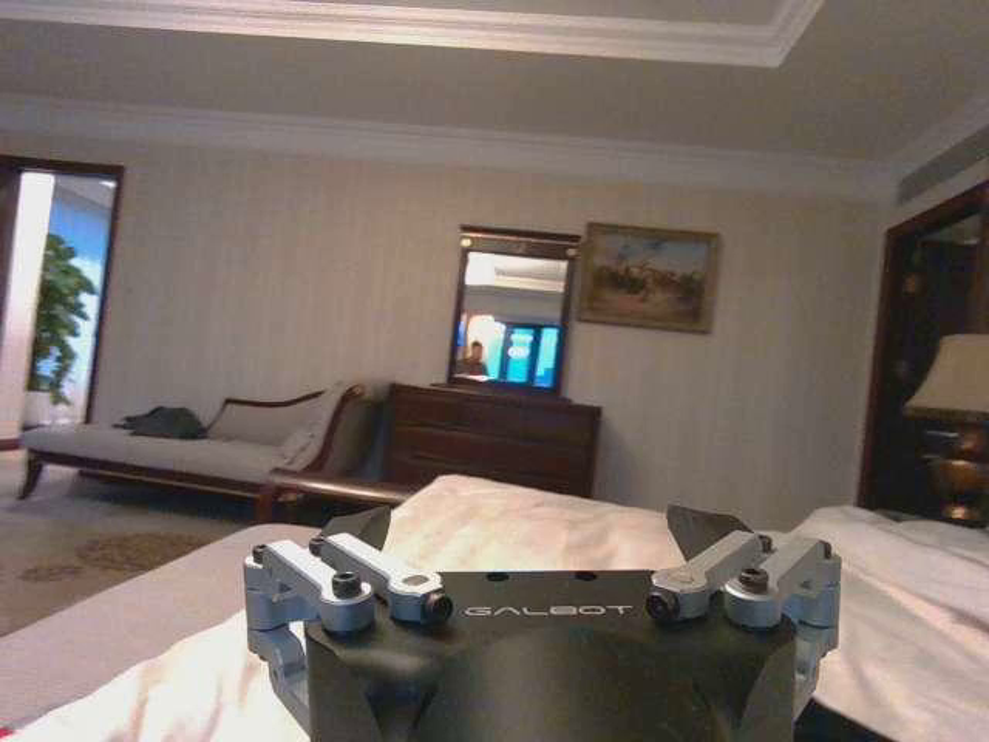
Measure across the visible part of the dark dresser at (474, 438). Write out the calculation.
Actual size ≈ 109.1 cm
Opposite edges: (390, 433), (595, 446)
Size in the image = √((595 − 390)² + (446 − 433)²) = 205 px
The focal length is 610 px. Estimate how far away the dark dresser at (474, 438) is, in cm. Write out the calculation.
Distance from the camera = focal length × actual size ÷ size in the image = 610 × 109.1 ÷ 205 = 324.6 cm
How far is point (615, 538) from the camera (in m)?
1.274
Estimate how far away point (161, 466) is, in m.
3.198
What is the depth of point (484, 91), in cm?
325.0
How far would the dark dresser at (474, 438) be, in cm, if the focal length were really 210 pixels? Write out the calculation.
Distance from the camera = focal length × actual size ÷ size in the image = 210 × 109.1 ÷ 205 = 111.8 cm
